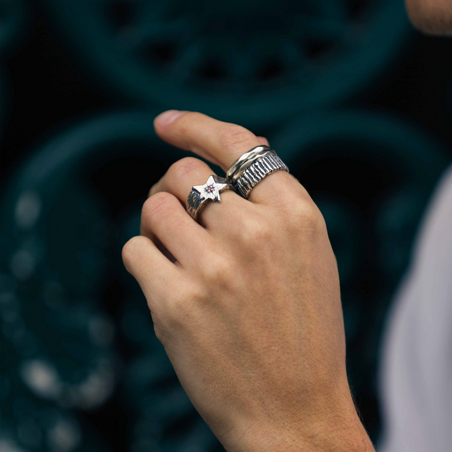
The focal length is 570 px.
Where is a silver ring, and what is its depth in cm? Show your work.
Position in the image: (258, 173)
Edge pixels: (237, 189), (279, 158)
Size in the image = √((279 − 237)² + (189 − 158)²) = 52 px
Real size ≈ 2.2 cm
Depth = focal length × real size / size in the image = 570 × 2.2 / 52 = 24.1 cm
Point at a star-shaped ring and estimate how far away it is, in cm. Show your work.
Position in the image: (207, 194)
Edge pixels: (187, 209), (226, 179)
Size in the image = √((226 − 187)² + (209 − 179)²) = 49 px
Real size ≈ 2.0 cm
Depth = focal length × real size / size in the image = 570 × 2.0 / 49 = 23.3 cm
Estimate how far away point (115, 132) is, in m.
0.317
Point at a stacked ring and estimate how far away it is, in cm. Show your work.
Position in the image: (254, 169)
Edge pixels: (231, 183), (275, 153)
Size in the image = √((275 − 231)² + (183 − 153)²) = 53 px
Real size ≈ 2.2 cm
Depth = focal length × real size / size in the image = 570 × 2.2 / 53 = 23.7 cm
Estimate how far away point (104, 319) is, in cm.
34.0
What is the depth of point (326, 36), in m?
0.316
